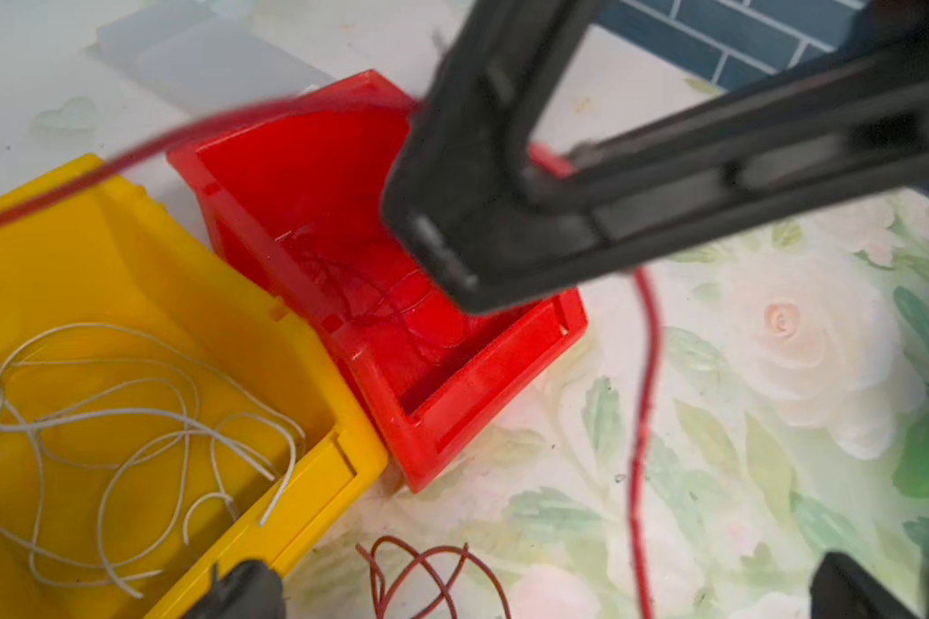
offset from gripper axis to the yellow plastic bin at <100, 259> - 20.7 cm to the left, then 5.3 cm down
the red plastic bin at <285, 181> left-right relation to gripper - left
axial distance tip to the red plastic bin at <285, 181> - 23.8 cm
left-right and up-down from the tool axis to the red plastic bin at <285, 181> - 13.9 cm to the left, then 3.9 cm down
